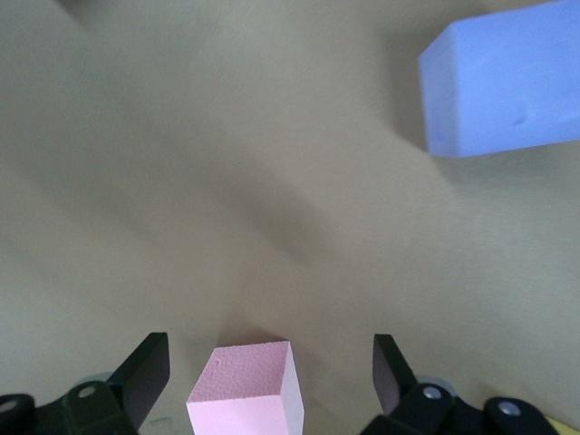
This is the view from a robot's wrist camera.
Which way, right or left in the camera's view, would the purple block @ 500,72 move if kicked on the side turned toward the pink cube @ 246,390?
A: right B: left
A: right

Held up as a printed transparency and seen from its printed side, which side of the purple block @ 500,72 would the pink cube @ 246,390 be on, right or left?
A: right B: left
B: left

